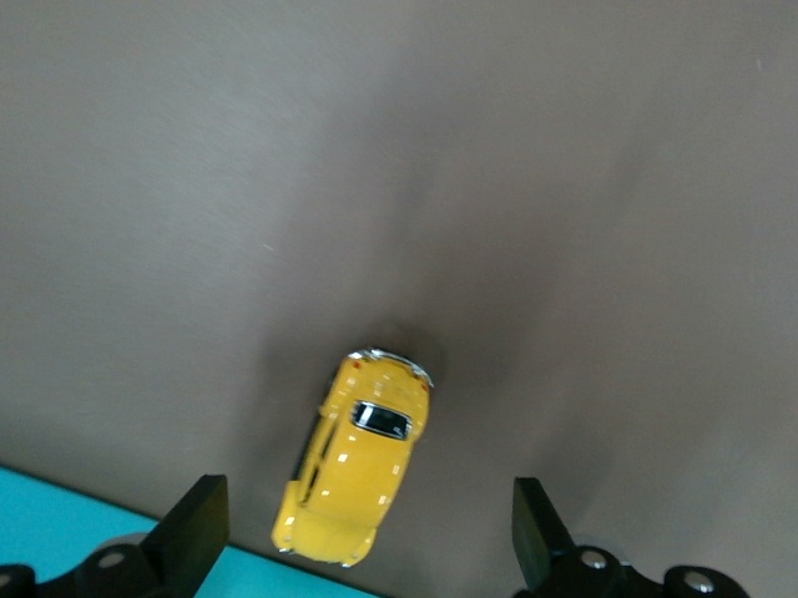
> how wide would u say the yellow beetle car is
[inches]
1.7 in
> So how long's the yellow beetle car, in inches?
3.9 in
